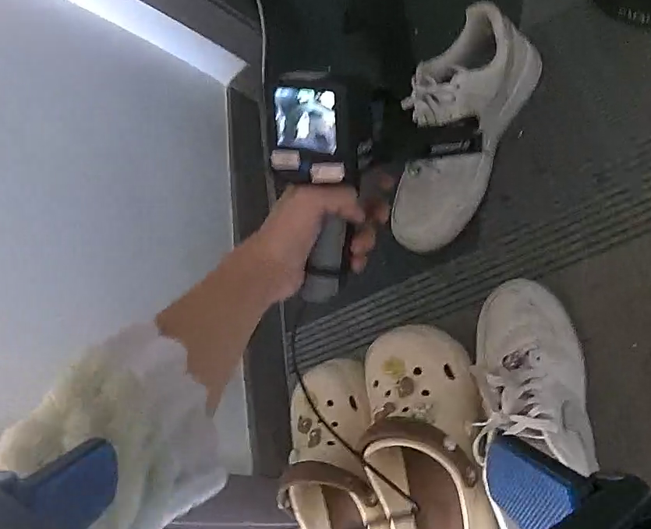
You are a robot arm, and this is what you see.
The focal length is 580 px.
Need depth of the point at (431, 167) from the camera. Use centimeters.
approximately 57.5 centimeters
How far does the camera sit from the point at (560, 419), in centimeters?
approximately 41.1 centimeters
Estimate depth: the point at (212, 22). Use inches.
approximately 33.0 inches
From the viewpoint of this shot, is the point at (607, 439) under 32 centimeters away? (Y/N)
N
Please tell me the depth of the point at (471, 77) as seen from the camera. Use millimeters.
approximately 531 millimeters
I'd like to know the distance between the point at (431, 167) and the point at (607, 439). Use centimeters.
approximately 31.1 centimeters
